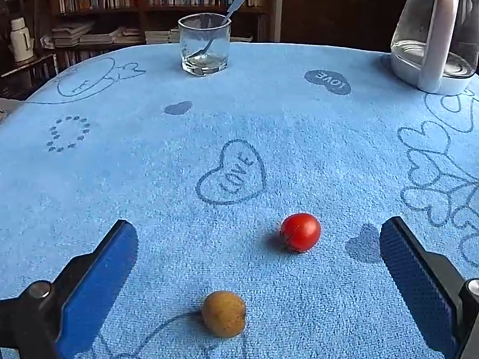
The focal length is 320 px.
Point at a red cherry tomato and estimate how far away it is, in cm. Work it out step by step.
Position in the image: (301, 229)
Edges: (284, 240), (319, 223)
Span in the image = sqrt((319 - 284)^2 + (240 - 223)^2) = 39 px
True span: about 2.7 cm
Depth = focal length * true span / span in the image = 320 * 2.7 / 39 = 22.2 cm
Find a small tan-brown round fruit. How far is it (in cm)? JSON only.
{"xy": [222, 312], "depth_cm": 15.3}
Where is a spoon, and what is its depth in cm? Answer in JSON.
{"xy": [240, 0], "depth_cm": 39.7}
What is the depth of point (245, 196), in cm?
26.0
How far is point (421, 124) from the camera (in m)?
0.361
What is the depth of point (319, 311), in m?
0.175
